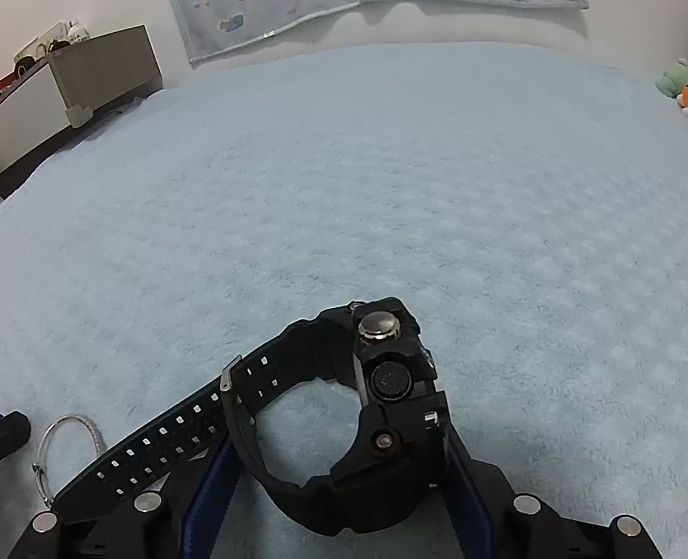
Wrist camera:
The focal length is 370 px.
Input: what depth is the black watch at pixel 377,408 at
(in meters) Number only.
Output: 0.079
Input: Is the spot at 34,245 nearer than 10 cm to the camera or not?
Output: No.
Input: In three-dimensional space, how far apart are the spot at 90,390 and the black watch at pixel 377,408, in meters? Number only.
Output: 0.143
